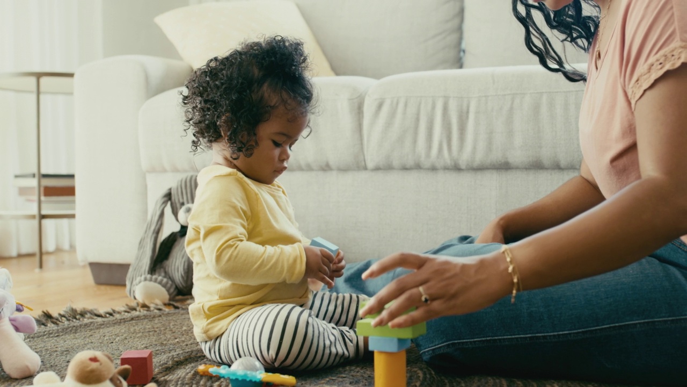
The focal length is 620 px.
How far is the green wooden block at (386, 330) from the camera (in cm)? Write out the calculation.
Opposite edges: (356, 324), (426, 327)
Physical size ≈ 7.5 cm
Size in pixels = sqrt((426 - 356)^2 + (327 - 324)^2) = 70 px
Depth = focal length * physical size / size in pixels = 620 * 7.5 / 70 = 66.4 cm
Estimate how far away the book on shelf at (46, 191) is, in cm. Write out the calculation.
Opposite edges: (17, 191), (75, 191)
Physical size ≈ 21.9 cm
Size in pixels = 75 - 17 = 58 px
Depth = focal length * physical size / size in pixels = 620 * 21.9 / 58 = 234.1 cm
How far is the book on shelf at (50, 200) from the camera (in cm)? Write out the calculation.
Opposite edges: (19, 197), (75, 198)
Physical size ≈ 21.2 cm
Size in pixels = sqrt((75 - 19)^2 + (198 - 197)^2) = 56 px
Depth = focal length * physical size / size in pixels = 620 * 21.2 / 56 = 234.7 cm
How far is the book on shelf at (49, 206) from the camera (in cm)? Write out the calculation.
Opposite edges: (22, 208), (75, 207)
Physical size ≈ 20.5 cm
Size in pixels = sqrt((75 - 22)^2 + (208 - 207)^2) = 53 px
Depth = focal length * physical size / size in pixels = 620 * 20.5 / 53 = 239.8 cm
